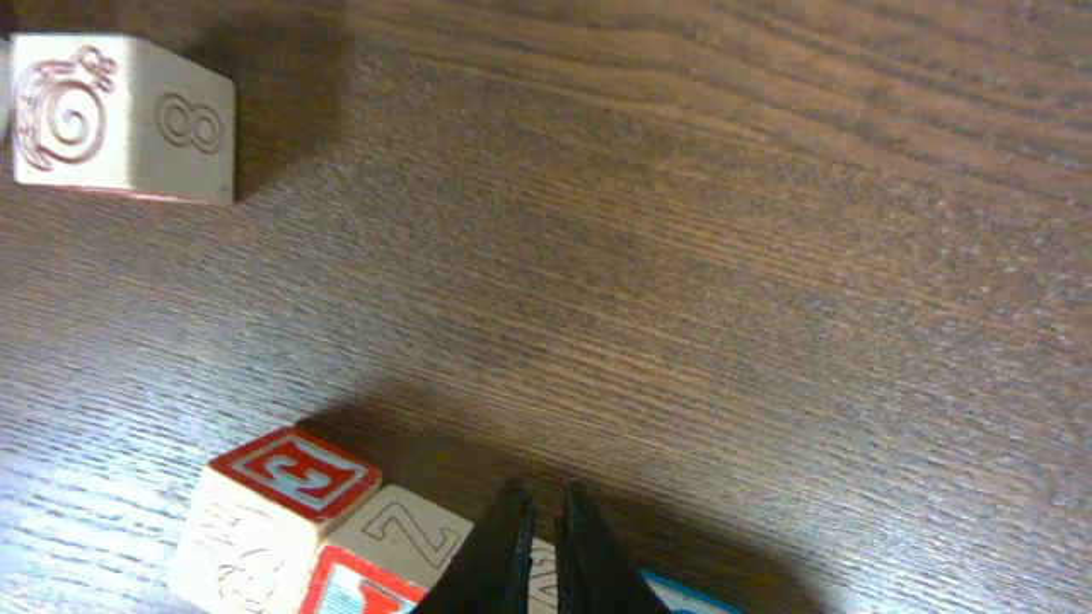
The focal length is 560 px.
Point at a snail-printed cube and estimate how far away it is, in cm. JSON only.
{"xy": [123, 125], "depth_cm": 11.1}
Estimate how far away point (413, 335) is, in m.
0.14
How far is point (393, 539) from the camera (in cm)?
11.9
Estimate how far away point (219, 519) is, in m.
0.11
